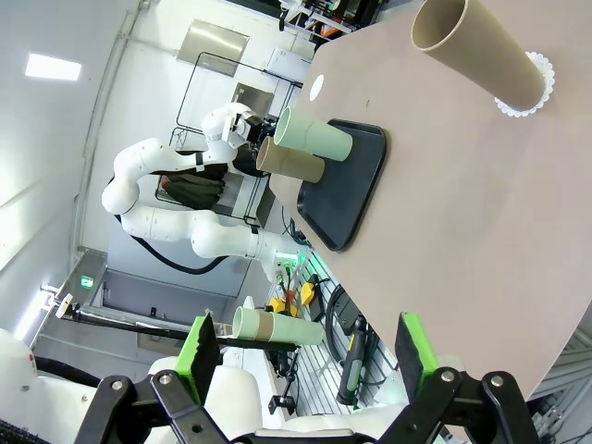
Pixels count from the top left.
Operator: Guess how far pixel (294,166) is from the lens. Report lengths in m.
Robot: Roughly 0.80 m.
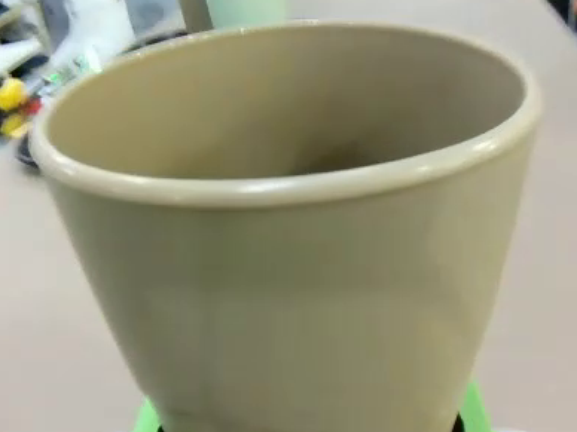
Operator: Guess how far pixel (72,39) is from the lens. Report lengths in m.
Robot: Roughly 0.92 m.
